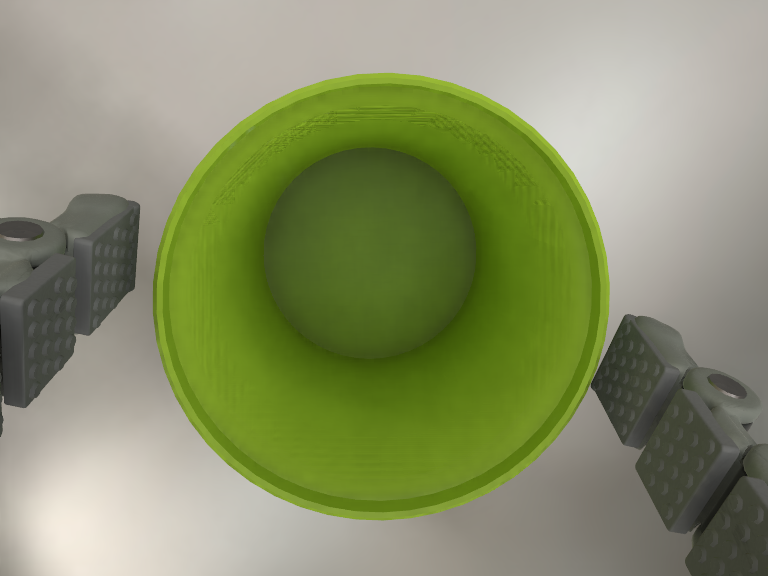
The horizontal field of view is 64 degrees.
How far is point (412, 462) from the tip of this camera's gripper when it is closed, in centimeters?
4.2

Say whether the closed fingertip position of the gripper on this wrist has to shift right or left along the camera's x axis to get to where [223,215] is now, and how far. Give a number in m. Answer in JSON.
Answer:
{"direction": "left", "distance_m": 0.038}

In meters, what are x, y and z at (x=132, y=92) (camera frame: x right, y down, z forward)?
(-0.084, -0.065, 0.205)

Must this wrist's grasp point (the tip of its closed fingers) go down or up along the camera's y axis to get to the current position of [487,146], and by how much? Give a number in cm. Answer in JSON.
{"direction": "up", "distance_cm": 3.6}

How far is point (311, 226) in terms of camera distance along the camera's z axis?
214mm

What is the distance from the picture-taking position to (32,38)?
20.1 centimetres

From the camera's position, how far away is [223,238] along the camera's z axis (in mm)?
159

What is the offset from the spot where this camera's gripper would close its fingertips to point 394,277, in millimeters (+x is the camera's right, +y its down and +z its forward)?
(4, -6, 70)

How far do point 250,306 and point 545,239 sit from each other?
9.1 centimetres

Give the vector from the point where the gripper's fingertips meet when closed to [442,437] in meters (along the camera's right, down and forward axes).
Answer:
(0.016, 0.037, 0.013)

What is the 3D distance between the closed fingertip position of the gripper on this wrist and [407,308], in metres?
0.07

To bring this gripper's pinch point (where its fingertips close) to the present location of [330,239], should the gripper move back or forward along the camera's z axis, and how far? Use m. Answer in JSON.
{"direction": "forward", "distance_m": 0.066}

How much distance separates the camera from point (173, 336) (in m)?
0.14

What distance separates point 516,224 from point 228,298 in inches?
3.23

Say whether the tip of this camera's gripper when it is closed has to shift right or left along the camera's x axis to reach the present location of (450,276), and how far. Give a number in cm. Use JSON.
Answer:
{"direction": "right", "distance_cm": 2.4}

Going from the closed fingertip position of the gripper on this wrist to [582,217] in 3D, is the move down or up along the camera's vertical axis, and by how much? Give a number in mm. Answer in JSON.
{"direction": "up", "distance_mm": 18}

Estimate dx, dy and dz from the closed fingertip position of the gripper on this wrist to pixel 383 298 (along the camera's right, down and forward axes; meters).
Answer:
(0.000, 0.001, 0.071)

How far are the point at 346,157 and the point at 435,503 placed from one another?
0.12 m

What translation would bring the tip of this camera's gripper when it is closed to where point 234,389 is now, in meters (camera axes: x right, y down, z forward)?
(-0.036, 0.022, 0.002)

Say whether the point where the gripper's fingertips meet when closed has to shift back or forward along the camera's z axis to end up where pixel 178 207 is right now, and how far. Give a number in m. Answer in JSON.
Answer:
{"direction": "back", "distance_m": 0.025}
